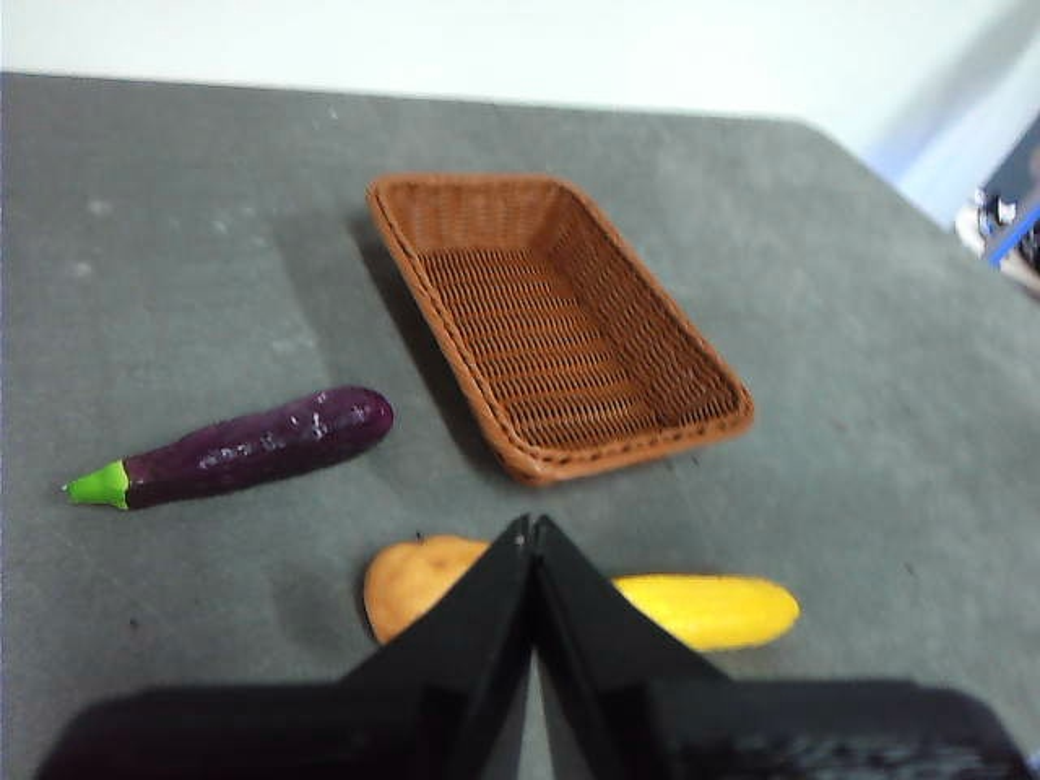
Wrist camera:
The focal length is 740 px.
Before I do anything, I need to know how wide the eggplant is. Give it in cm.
roughly 3.9cm
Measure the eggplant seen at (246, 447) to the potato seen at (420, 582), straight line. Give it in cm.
roughly 12.6cm
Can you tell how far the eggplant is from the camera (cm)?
roughly 39.6cm
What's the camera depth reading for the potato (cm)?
roughly 35.0cm
